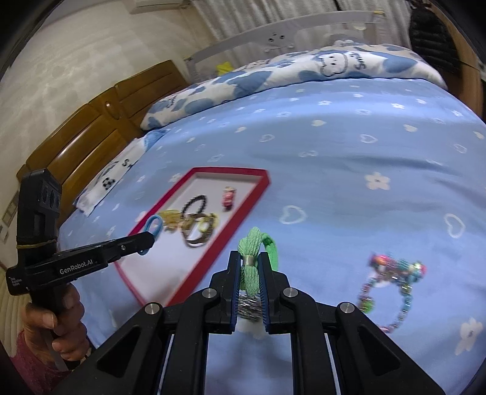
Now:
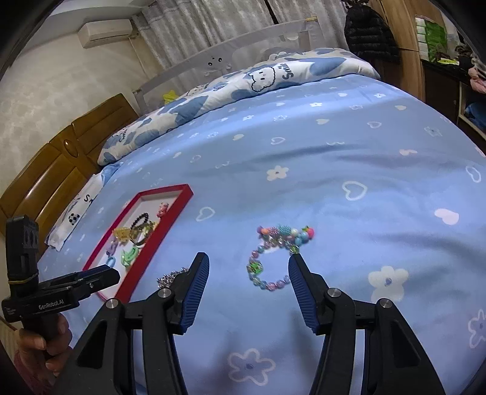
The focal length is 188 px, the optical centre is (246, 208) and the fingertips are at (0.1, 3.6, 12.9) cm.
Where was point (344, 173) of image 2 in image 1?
[445, 202]
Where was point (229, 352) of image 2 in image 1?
out of view
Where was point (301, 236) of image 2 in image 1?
[415, 274]
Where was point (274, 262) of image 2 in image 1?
[385, 299]
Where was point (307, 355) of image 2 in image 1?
out of view
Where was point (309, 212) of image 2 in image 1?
[419, 243]
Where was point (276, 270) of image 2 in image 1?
[387, 310]
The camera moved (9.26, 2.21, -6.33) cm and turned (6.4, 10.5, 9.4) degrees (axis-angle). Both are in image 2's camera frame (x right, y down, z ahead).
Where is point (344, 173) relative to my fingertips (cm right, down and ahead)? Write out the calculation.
Match in image 1: (445, 202)
Lens distortion: too large to triangulate
Estimated depth ~ 26.4 cm
Right of the camera ~ 15.6 cm
Down from the camera ~ -5.5 cm
Offset = (right, down, depth) - fingertips = (15.6, -5.5, 26.4) - (0.1, 3.6, 12.9) = (15.5, -9.1, 13.5) cm
If I closed now, would that point be between the fingertips? no
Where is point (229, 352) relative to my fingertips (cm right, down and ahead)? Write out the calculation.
Match in image 1: out of view, so can't triangulate
Estimated depth ~ 14.1 cm
Right of the camera ~ -1.6 cm
Down from the camera ~ 14.0 cm
Offset = (right, down, depth) - fingertips = (-1.6, 14.0, 14.1) - (0.1, 3.6, 12.9) = (-1.7, 10.4, 1.2) cm
If I closed now, would that point be between the fingertips? no
